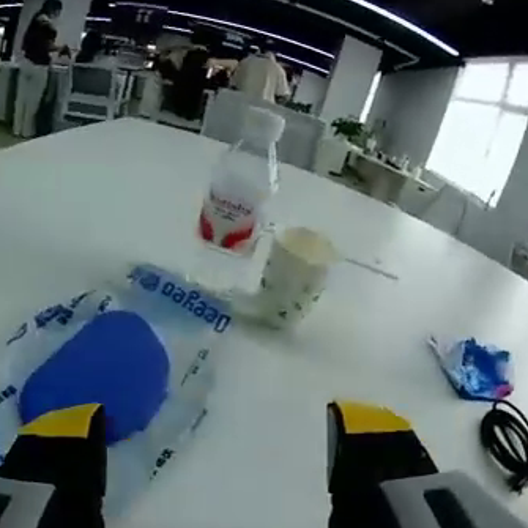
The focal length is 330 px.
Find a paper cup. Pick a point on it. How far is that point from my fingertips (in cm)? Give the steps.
Where the fingertips would meet: pixel (210, 389), depth ~ 12.4 cm
Paper cup: pixel (303, 256), depth ~ 26.9 cm
Forward = object depth - fingertip depth = 26.9 - 12.4 = 14.5 cm
Right of the fingertips ~ 7.4 cm
Down from the fingertips ~ -5.5 cm
Distance = sqrt(forward**2 + right**2 + down**2) = sqrt(14.5**2 + 7.4**2 + (-5.5)**2) = 17.2 cm
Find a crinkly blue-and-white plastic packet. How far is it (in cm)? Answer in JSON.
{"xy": [148, 334], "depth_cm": 22.3}
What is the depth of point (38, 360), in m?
0.187
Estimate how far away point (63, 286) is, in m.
0.270
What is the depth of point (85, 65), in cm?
224.4
